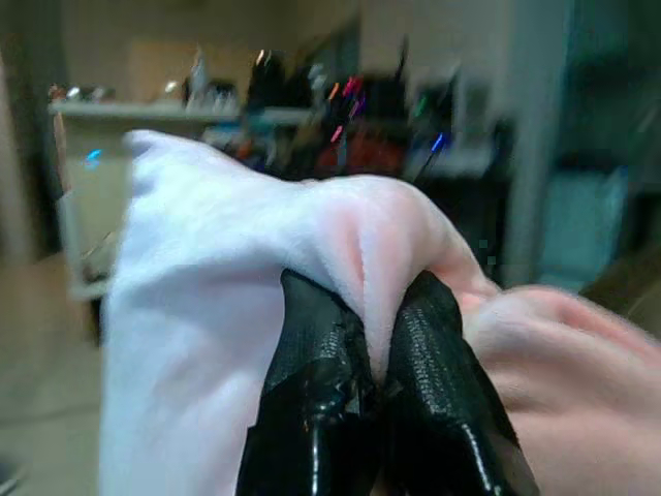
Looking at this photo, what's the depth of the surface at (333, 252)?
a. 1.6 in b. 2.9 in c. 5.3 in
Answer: b
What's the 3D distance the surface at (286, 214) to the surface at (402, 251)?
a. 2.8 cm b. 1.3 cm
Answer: a
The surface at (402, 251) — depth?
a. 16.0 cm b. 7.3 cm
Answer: b
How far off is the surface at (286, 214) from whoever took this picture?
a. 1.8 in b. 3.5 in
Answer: b
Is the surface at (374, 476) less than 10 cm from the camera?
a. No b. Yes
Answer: b
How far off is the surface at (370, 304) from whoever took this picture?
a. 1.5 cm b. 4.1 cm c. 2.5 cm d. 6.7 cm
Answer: d
